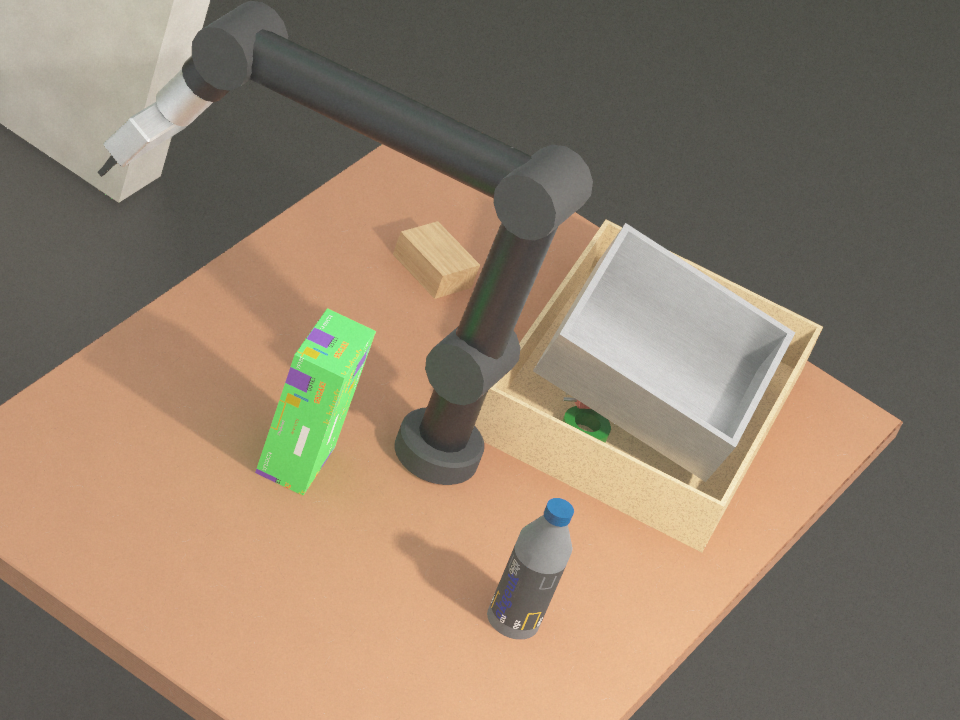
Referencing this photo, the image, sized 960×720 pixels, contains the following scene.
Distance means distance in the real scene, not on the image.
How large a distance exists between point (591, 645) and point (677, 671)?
3.536ft

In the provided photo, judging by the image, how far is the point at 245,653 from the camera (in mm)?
3139

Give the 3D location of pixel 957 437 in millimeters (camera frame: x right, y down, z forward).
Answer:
(782, 127, 4957)

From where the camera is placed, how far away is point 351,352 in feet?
10.709

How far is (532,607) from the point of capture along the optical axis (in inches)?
127.53

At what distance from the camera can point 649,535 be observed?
346.0 cm

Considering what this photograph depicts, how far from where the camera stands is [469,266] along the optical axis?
3675 millimetres

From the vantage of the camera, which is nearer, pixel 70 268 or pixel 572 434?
pixel 572 434

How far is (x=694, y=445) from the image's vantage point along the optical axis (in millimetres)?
3465

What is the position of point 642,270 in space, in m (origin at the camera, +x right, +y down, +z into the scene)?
(0.192, -0.106, 3.582)

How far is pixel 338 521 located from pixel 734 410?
0.528 metres

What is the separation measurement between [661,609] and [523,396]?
0.345 m

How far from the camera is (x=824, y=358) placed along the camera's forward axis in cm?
501.3

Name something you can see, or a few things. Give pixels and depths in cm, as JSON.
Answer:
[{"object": "bin", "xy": [665, 353], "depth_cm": 357.5}, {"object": "box", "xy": [315, 401], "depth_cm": 326.1}]

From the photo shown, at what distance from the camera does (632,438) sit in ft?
11.730

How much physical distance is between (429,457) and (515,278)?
0.872ft

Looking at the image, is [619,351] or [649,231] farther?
[649,231]

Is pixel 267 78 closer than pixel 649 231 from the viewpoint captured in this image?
Yes
